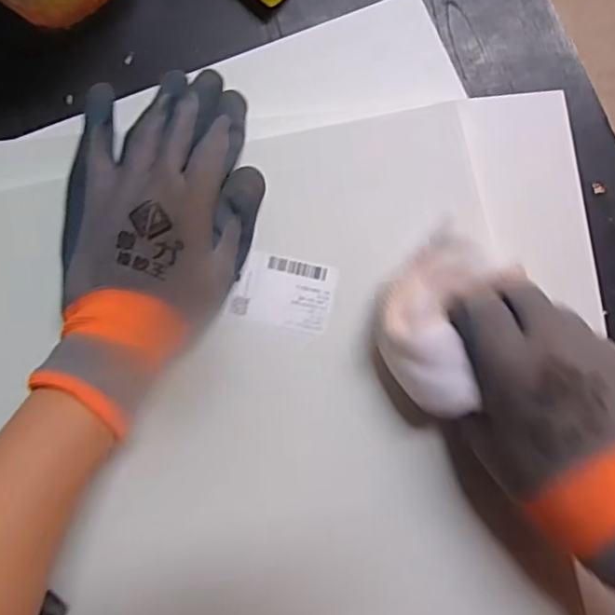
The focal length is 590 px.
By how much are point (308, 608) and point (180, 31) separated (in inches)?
14.85

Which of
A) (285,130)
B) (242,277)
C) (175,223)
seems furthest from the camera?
(285,130)

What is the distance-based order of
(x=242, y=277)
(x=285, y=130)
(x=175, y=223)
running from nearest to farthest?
(x=175, y=223)
(x=242, y=277)
(x=285, y=130)

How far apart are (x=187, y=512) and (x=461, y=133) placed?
0.272m

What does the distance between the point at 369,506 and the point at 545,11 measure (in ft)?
1.190

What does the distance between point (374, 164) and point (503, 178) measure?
0.081 m

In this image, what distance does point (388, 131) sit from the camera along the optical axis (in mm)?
353

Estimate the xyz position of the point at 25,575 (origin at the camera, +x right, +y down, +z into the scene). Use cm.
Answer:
(-12.0, 11.1, 27.0)

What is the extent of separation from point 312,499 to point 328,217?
16.4 cm

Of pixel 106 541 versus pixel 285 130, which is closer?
pixel 106 541

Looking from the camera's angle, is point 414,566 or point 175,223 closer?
point 175,223

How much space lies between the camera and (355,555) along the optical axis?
0.354m

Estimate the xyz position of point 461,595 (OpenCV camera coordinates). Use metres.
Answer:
(0.085, 0.155, 0.346)

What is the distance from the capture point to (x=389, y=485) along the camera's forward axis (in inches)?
13.87

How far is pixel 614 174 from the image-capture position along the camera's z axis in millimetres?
406

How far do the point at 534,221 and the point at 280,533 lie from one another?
0.780 feet

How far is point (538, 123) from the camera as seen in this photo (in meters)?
0.365

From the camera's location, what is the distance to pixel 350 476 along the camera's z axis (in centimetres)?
35.5

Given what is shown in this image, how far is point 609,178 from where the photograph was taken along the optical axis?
406 mm

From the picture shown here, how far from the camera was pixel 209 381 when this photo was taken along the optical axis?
0.343m

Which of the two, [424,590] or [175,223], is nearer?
[175,223]

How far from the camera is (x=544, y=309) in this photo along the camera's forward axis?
299 millimetres

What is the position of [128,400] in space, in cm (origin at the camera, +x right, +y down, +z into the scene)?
(-9.8, 4.9, 33.3)
